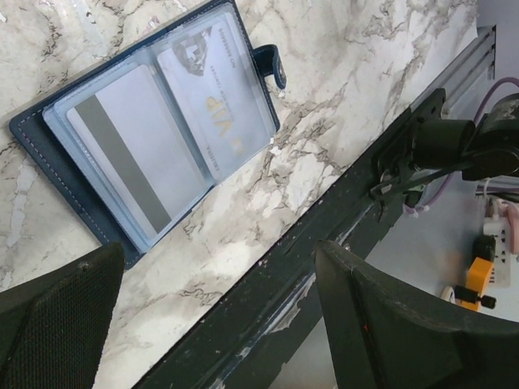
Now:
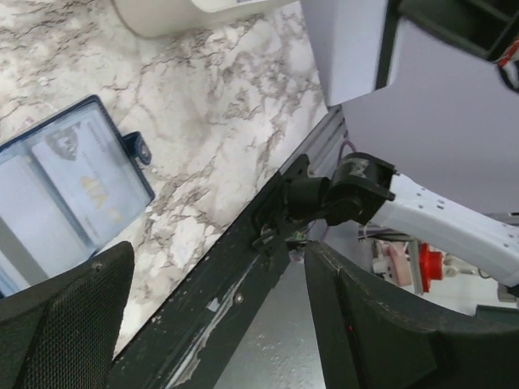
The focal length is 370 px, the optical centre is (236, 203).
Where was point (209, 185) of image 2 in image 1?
[335, 117]
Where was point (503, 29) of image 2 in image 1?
out of view
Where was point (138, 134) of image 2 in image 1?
[273, 48]
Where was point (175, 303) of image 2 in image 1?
[283, 247]
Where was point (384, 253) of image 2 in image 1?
[501, 213]
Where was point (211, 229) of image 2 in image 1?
[330, 169]
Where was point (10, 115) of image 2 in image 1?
[135, 12]
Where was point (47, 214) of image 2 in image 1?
[169, 139]
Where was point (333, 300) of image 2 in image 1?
on the gripper
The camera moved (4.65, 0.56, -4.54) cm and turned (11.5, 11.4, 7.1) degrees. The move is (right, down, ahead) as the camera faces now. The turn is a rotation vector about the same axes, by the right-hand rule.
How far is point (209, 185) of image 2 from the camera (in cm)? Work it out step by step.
Same point in image 1: (335, 117)
Lens distortion: small
Corrected for the turn = (335, 117) rotated by (-11.5, -11.4, -7.1) degrees = (251, 188)
Parallax in x = 251 − 209 = 42 px
Pixels from centre = 251 − 236 = 15 px
Depth = (focal length × move right − pixels from centre × move ahead) ÷ parallax = (370 × 4.65 − 15 × (-4.54)) ÷ 42 = (1720.5 − (-68.1)) ÷ 42 = 1788.6 ÷ 42 = 42.6 cm
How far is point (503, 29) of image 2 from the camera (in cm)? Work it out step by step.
Same point in image 1: out of view, so can't triangulate
Depth ≈ 23.2 cm
